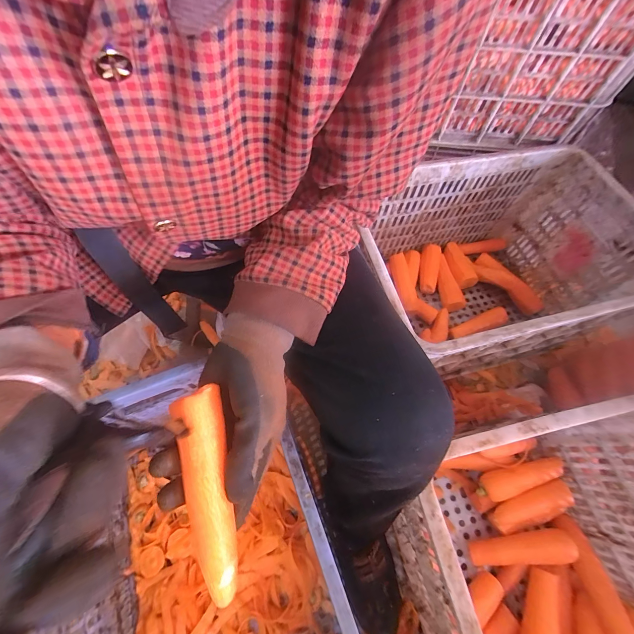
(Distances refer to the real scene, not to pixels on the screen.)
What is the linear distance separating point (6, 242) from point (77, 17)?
0.594ft

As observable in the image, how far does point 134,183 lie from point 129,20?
10.3 cm

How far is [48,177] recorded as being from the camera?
180mm

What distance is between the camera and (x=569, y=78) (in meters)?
0.523

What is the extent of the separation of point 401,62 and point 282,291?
0.167 metres

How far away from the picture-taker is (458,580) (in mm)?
291

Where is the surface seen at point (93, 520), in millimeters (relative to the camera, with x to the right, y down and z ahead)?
(-102, 93, 134)

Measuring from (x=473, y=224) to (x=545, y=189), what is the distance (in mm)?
152

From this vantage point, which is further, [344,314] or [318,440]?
[318,440]

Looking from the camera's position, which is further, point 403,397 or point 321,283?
point 321,283

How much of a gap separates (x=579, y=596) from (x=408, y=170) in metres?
0.667

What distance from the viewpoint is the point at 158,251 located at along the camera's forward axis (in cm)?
29.9

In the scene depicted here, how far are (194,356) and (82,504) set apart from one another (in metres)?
0.575

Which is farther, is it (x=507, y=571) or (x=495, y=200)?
(x=495, y=200)

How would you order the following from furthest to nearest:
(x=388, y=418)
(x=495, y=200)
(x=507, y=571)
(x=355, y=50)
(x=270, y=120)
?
(x=495, y=200) → (x=507, y=571) → (x=388, y=418) → (x=270, y=120) → (x=355, y=50)

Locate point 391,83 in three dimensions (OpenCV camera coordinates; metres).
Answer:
(0.041, -0.128, 0.161)

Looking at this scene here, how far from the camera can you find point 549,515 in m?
0.483

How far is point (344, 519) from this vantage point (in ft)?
1.324

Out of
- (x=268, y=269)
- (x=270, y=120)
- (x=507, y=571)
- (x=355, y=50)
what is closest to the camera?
(x=355, y=50)

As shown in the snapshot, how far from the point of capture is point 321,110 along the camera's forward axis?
0.180m

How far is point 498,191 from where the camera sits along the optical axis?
639 mm

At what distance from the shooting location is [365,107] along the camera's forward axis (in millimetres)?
176

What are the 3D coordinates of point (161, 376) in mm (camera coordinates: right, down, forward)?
(-205, 79, 386)
